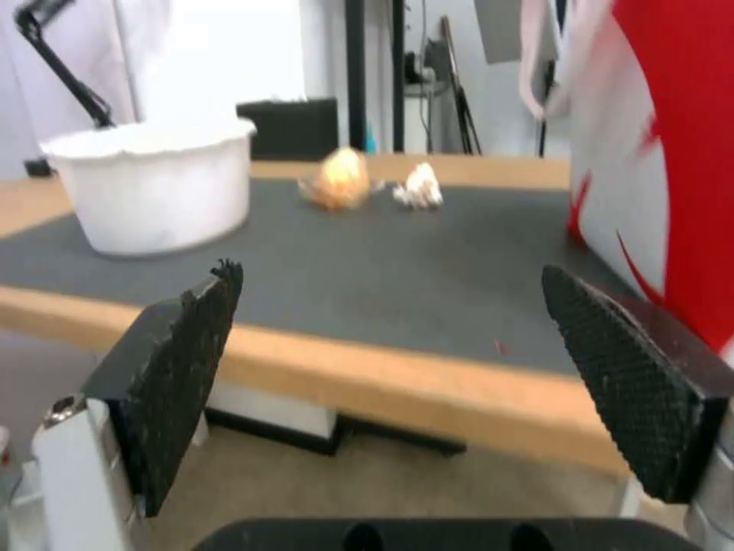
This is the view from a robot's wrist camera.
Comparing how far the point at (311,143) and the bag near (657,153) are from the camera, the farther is the point at (311,143).
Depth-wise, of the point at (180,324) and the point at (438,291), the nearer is the point at (180,324).
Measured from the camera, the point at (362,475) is 1211 millimetres away.
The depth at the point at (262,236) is 458 millimetres.
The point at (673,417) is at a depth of 74 millimetres.
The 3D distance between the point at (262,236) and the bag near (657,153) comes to 384 millimetres.
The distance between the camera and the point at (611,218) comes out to 293 millimetres.
